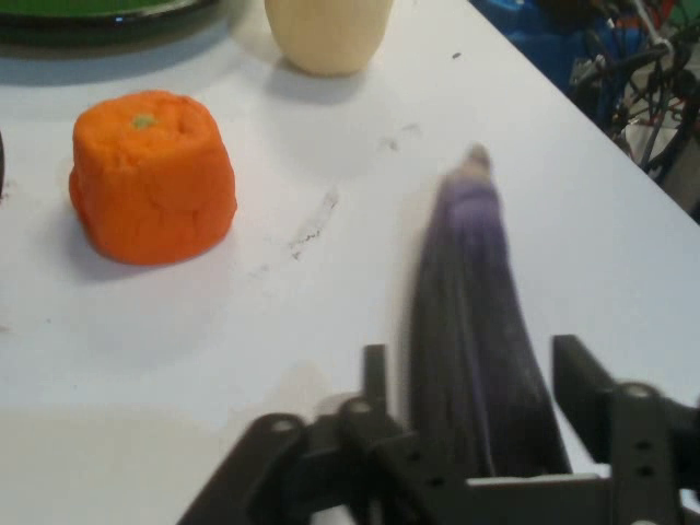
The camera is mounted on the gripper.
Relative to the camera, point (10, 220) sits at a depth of 0.274 m.
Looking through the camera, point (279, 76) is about 0.373 m away.
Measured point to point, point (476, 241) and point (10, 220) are 0.198 m apart.
